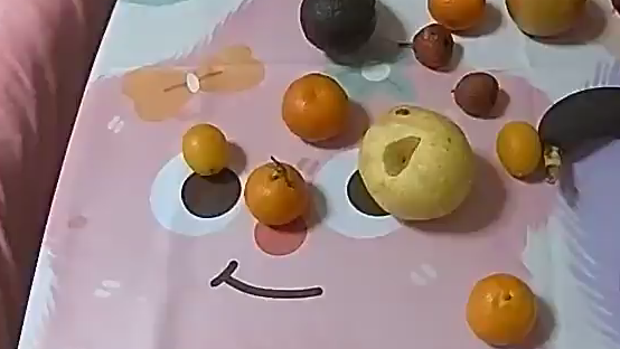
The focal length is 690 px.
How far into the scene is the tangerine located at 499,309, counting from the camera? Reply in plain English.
About 37.9 cm from the camera.
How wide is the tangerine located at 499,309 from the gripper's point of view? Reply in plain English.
It measures about 4.1 cm.
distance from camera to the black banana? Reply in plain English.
About 46.6 cm from the camera.
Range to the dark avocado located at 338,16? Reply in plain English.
Somewhere near 48.3 cm.
